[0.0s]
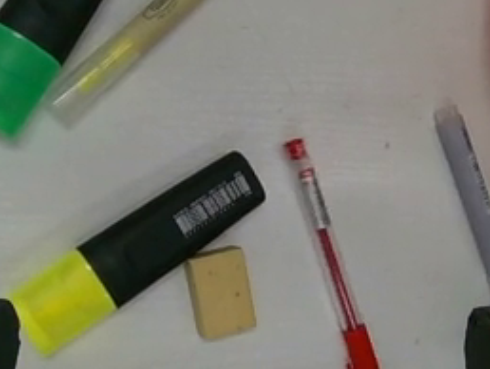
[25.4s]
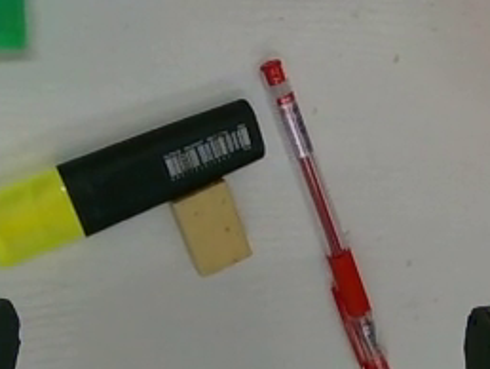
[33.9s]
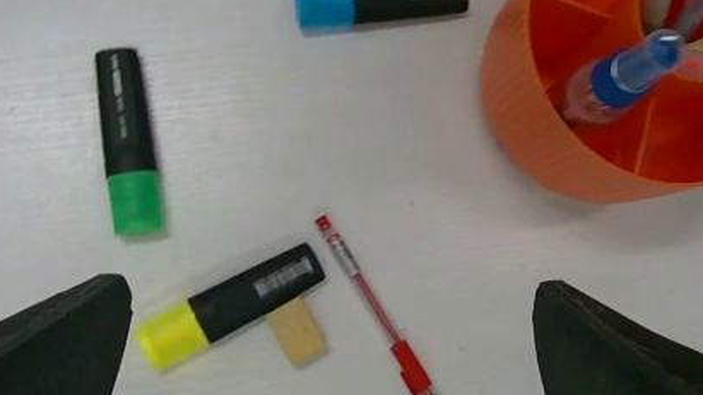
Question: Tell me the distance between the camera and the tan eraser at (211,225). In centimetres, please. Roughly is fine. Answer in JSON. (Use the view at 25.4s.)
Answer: {"result_cm": 28}

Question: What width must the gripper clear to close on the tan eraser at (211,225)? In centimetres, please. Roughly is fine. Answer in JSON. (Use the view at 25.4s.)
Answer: {"result_cm": 2}

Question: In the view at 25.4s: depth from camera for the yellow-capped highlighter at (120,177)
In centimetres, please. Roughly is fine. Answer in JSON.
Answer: {"result_cm": 26}

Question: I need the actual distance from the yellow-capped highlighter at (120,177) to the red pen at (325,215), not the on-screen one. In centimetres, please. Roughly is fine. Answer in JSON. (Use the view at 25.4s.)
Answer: {"result_cm": 9}

